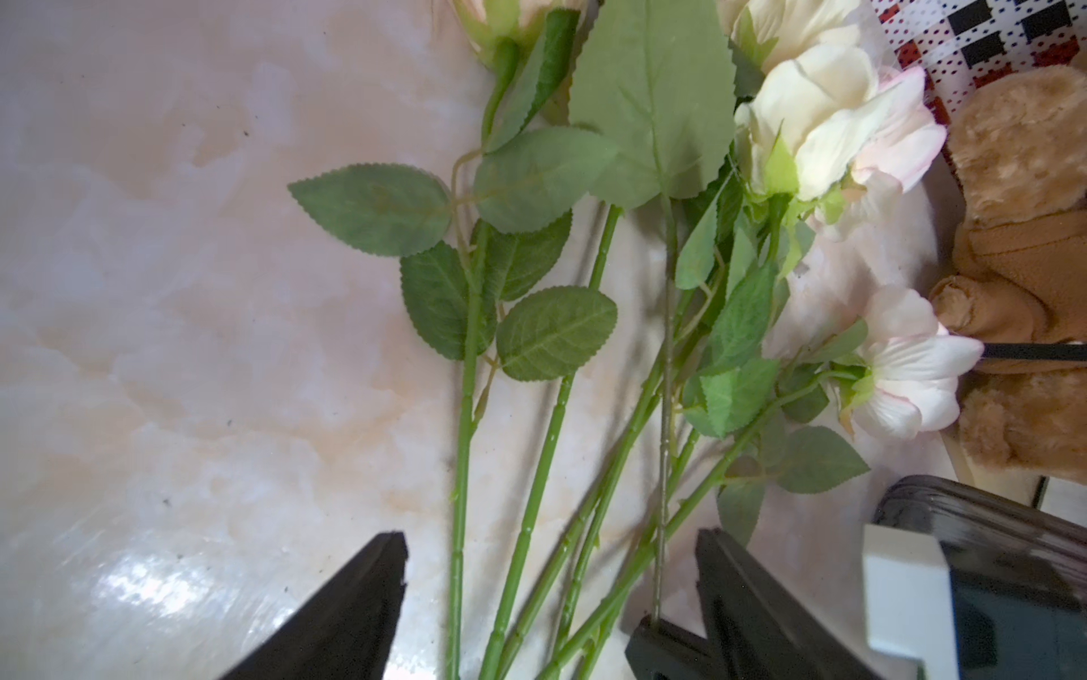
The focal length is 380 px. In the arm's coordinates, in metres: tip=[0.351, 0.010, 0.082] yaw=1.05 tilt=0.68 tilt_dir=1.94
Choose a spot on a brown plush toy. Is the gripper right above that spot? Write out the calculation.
Brown plush toy: at (994, 145)
Where the gripper would land: (470, 472)
Error right in the picture ≈ 0.318 m
Error up in the picture ≈ 0.169 m
Picture right, in the arm's axes = (cos(yaw), sin(yaw)) = (cos(1.05), sin(1.05)) = (0.498, 0.867)
Picture up, in the arm's axes = (-sin(yaw), cos(yaw)) = (-0.867, 0.498)
Move = error right * picture right + error up * picture up = 0.318 * (0.498, 0.867) + 0.169 * (-0.867, 0.498) = (0.012, 0.360) m
Target = tip + move = (0.351, 0.010) + (0.012, 0.360) = (0.363, 0.370) m
Length of the move = sqrt(0.012^2 + 0.360^2) = 0.360 m
Lined up (within 0.02 m)? 0.360 >= 0.02, so no
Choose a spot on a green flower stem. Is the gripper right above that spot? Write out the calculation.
Green flower stem: at (492, 657)
Where the gripper would land: (470, 472)
Error right in the picture ≈ 0.007 m
Error up in the picture ≈ -0.069 m
Picture right, in the arm's axes = (cos(yaw), sin(yaw)) = (cos(1.05), sin(1.05)) = (0.498, 0.867)
Picture up, in the arm's axes = (-sin(yaw), cos(yaw)) = (-0.867, 0.498)
Move = error right * picture right + error up * picture up = 0.007 * (0.498, 0.867) + (-0.069) * (-0.867, 0.498) = (0.063, -0.028) m
Target = tip + move = (0.351, 0.010) + (0.063, -0.028) = (0.414, -0.018) m
Length of the move = sqrt(0.063^2 + (-0.028)^2) = 0.069 m
Lined up (within 0.02 m)? 0.069 >= 0.02, so no
